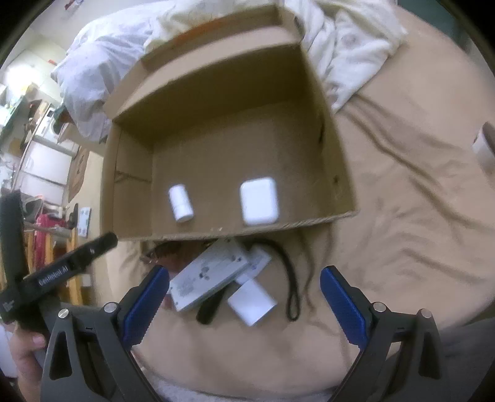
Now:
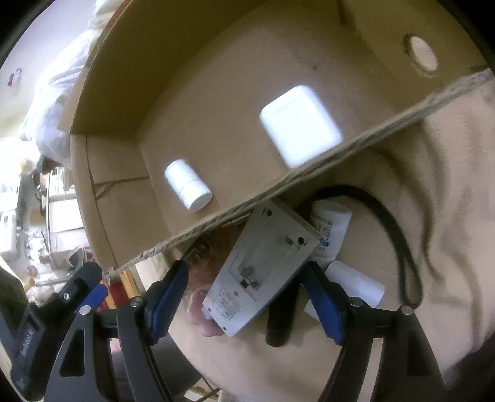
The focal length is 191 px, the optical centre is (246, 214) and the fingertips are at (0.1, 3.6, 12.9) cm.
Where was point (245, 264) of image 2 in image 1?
[205, 265]
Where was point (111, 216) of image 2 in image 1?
[119, 199]
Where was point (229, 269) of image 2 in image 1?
[194, 265]
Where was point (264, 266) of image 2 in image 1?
[215, 268]
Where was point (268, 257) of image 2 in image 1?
[219, 264]
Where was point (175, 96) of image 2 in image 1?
[195, 137]
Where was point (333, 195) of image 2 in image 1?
[264, 244]
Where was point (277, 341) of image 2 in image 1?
[204, 319]
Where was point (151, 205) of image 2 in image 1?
[146, 203]
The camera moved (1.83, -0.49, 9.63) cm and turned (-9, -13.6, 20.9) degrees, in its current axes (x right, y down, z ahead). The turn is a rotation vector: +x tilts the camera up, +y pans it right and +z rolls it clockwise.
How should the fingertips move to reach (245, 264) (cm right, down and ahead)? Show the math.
In image 1: (205, 265)
Lens distortion: too large to triangulate
Depth ~ 12.4 cm
Right of the camera = (x - centre x) * depth / focal length = (245 - 246) * 12.4 / 191 = -0.1 cm
Down from the camera = (y - centre y) * depth / focal length = (264 - 214) * 12.4 / 191 = 3.2 cm
Offset = (right, down, depth) - fingertips = (-0.1, 3.2, 12.4) - (0.1, 3.6, 12.9) = (-0.2, -0.4, -0.5) cm
Between the fingers? yes
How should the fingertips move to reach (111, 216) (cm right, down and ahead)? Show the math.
In image 1: (119, 199)
Lens distortion: noticeable, but triangulation still works here
Without the rotation = (119, 199) rotated by (9, 13.6, -20.9) degrees = (173, 206)
Shift in x = 173 - 111 = 62 px
Pixels from centre = 173 - 246 = -73 px
Depth = (focal length * move right - pixels from centre * move ahead) / shift = (191 * 1.83 - (-73) * 9.63) / 62 = (349.53 - (-702.99)) / 62 = 1052.52 / 62 = 17.0 cm
Right of the camera ~ -14.7 cm
Down from the camera ~ 0.2 cm
Offset = (right, down, depth) - fingertips = (-14.7, 0.2, 17.0) - (0.1, 3.6, 12.9) = (-14.8, -3.4, 4.1) cm
Between the fingers? no
